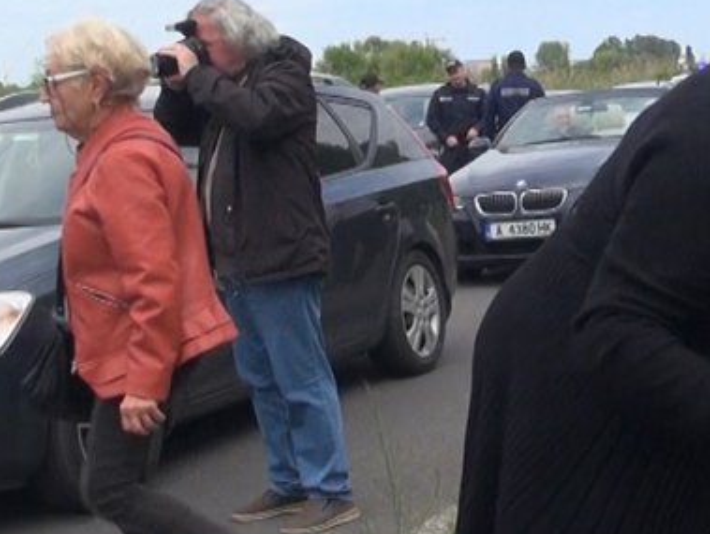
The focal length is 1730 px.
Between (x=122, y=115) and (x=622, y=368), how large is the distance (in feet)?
9.58

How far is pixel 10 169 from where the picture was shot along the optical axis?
302 inches

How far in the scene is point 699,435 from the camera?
2255 mm

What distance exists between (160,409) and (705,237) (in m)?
2.77

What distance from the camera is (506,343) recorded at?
8.62ft

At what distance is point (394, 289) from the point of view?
9.08 meters

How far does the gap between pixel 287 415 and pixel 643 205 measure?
415 centimetres

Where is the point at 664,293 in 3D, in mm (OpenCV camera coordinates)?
(411, 35, 2283)

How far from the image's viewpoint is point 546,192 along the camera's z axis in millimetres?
13135

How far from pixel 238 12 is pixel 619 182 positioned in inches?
149

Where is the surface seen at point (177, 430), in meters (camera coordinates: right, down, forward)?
(-0.86, 0.79, 8.38)

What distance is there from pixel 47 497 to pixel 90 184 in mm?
2269

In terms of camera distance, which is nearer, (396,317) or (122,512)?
(122,512)

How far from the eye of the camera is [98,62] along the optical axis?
4875 millimetres

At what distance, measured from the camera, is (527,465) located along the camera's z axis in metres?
2.53

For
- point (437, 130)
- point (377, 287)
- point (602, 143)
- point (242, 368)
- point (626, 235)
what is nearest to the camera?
point (626, 235)

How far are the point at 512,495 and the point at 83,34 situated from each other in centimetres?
273

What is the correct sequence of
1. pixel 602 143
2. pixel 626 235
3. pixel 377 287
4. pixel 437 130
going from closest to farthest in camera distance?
1. pixel 626 235
2. pixel 377 287
3. pixel 602 143
4. pixel 437 130

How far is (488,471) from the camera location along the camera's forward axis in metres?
2.68

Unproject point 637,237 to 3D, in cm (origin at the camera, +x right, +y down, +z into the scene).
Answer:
(38, -4, 230)

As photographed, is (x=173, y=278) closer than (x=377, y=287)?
Yes

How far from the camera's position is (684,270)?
2276 millimetres

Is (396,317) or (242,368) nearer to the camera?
(242,368)
